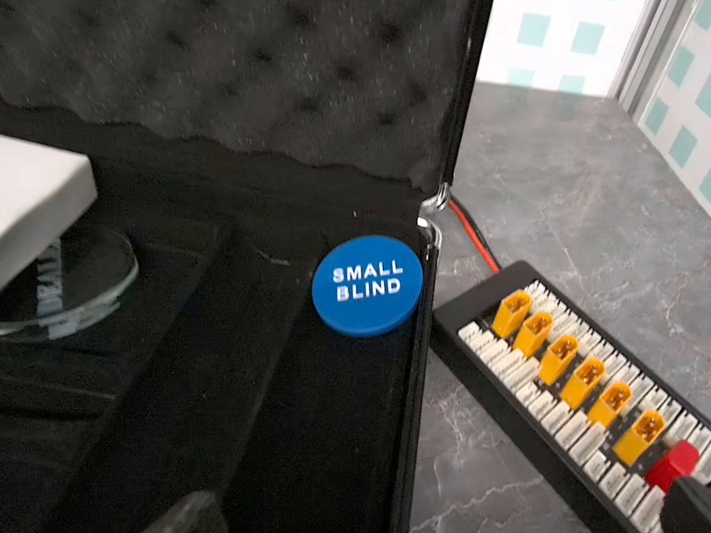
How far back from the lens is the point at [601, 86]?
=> The camera is 51.3 cm from the point at [601, 86].
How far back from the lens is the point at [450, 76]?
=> The camera is 19.5 cm from the point at [450, 76].
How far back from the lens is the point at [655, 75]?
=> The camera is 47.7 cm from the point at [655, 75].
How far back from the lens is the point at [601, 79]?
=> The camera is 51.0 cm from the point at [601, 79].
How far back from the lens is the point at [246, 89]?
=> The camera is 22.1 cm from the point at [246, 89].
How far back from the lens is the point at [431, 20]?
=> The camera is 18.3 cm from the point at [431, 20].
